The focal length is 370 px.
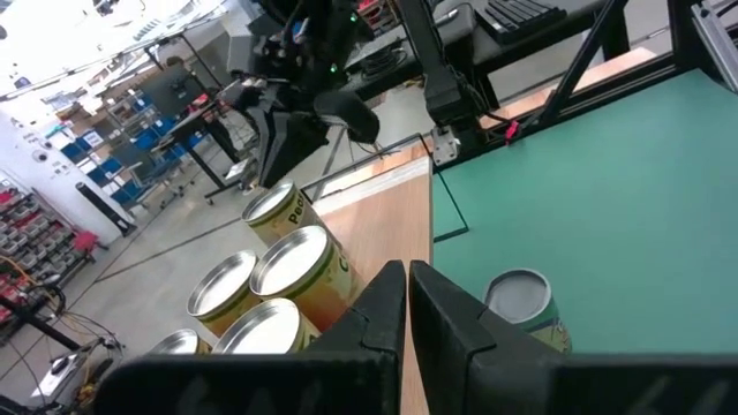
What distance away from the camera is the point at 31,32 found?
171.79 inches

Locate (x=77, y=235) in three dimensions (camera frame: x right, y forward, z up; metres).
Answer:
(-4.037, 5.064, -0.340)

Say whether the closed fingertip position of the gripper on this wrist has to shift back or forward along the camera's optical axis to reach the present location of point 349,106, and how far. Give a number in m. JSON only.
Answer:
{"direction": "forward", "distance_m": 0.211}

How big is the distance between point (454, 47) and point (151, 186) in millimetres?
5560

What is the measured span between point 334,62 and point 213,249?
11.079 ft

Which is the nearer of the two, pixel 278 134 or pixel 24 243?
pixel 278 134

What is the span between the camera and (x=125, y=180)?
17.204 ft

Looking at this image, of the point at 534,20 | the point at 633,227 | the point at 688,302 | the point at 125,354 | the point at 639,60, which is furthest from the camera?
the point at 125,354

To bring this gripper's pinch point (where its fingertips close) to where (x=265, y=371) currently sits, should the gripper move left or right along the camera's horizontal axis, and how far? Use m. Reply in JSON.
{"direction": "left", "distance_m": 0.020}

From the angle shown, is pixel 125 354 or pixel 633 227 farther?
pixel 125 354

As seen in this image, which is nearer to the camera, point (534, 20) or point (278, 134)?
point (278, 134)

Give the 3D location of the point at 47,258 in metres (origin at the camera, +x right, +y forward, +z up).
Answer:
(-4.206, 4.787, -0.620)

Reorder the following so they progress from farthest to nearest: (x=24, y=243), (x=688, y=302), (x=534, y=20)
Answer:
(x=24, y=243)
(x=534, y=20)
(x=688, y=302)

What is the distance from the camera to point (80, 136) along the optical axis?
493.6cm

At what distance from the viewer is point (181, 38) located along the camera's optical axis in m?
4.793

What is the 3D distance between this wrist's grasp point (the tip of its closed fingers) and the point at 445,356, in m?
0.042

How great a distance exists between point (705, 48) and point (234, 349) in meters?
0.751

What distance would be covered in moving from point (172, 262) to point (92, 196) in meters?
2.403

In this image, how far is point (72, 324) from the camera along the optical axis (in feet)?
10.606

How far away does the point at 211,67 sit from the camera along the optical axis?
16.151ft

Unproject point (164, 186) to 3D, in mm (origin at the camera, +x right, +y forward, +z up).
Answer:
(-3030, 5407, 361)

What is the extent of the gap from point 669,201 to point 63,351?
398.3 cm

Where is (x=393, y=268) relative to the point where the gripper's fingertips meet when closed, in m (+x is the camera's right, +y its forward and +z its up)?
(-0.004, -0.011, 0.004)

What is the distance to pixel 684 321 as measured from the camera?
335mm

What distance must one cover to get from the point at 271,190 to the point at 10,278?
4447mm

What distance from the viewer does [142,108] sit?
5028 mm

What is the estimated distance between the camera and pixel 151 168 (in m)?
5.312
